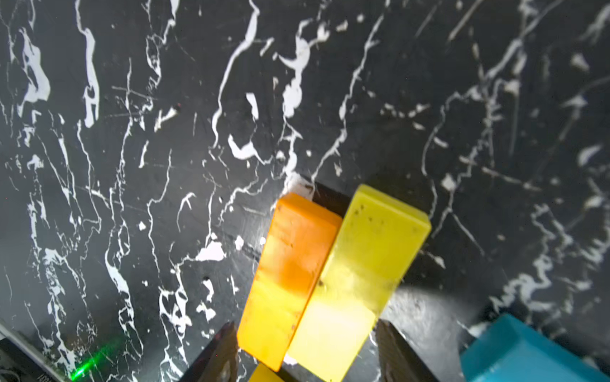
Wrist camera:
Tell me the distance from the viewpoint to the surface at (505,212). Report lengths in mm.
87
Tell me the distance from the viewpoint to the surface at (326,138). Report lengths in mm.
104
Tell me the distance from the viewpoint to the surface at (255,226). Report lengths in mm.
127
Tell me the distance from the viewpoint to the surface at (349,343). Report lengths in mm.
105
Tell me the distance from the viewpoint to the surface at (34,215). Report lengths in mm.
204
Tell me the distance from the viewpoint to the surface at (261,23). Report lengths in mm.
103
